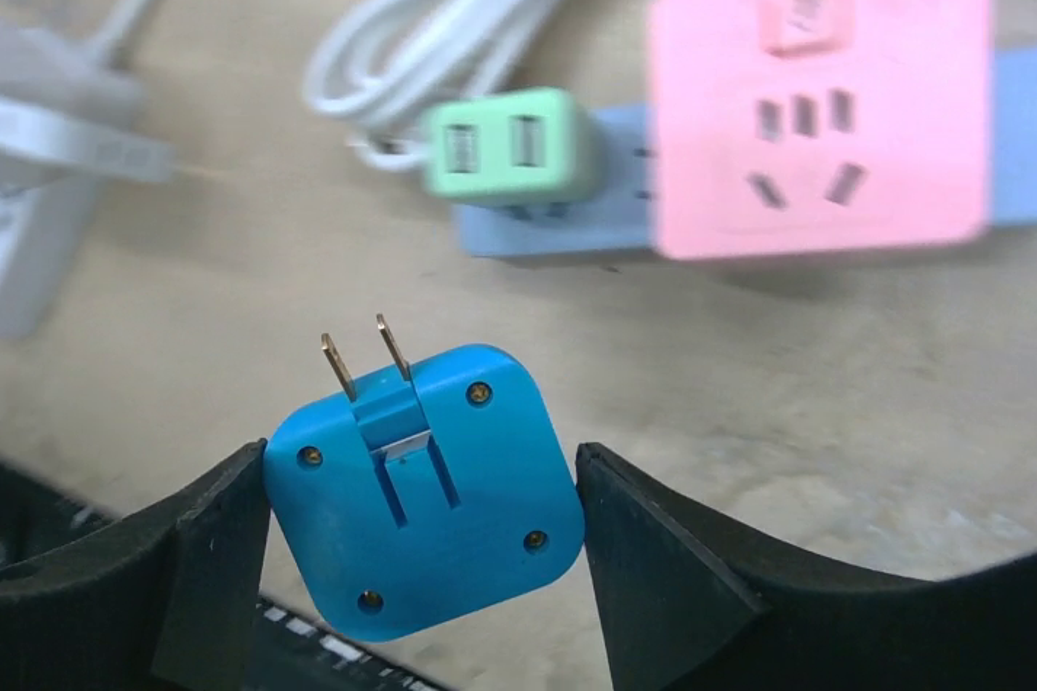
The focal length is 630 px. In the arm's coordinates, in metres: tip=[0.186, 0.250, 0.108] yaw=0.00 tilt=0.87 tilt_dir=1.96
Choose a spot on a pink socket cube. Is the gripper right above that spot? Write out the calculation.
Pink socket cube: pixel (821, 88)
Where the gripper would land: (428, 462)
Error right in the picture ≈ 0.080 m
Error up in the picture ≈ 0.078 m
Picture right, in the arm's axes = (cos(yaw), sin(yaw)) = (cos(0.00), sin(0.00)) = (1.000, 0.000)
Picture up, in the arm's axes = (-sin(yaw), cos(yaw)) = (0.000, 1.000)
Move = error right · picture right + error up · picture up = 0.080 · (1.000, 0.000) + 0.078 · (0.000, 1.000) = (0.080, 0.078) m
Goal = tip + move = (0.186, 0.250) + (0.080, 0.078) = (0.266, 0.328) m
Length of the move = √(0.080² + 0.078²) = 0.112 m
Lined up (within 0.02 m)? 0.112 ≥ 0.02, so no
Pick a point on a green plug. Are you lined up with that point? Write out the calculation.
Green plug: pixel (517, 156)
Where the gripper would land: (428, 462)
Error right in the picture ≈ 0.015 m
Error up in the picture ≈ 0.075 m
Picture right, in the arm's axes = (cos(yaw), sin(yaw)) = (cos(0.00), sin(0.00)) = (1.000, 0.000)
Picture up, in the arm's axes = (-sin(yaw), cos(yaw)) = (0.000, 1.000)
Move = error right · picture right + error up · picture up = 0.015 · (1.000, 0.000) + 0.075 · (0.000, 1.000) = (0.015, 0.075) m
Goal = tip + move = (0.186, 0.250) + (0.015, 0.075) = (0.201, 0.325) m
Length of the move = √(0.015² + 0.075²) = 0.076 m
Lined up (within 0.02 m)? 0.076 ≥ 0.02, so no
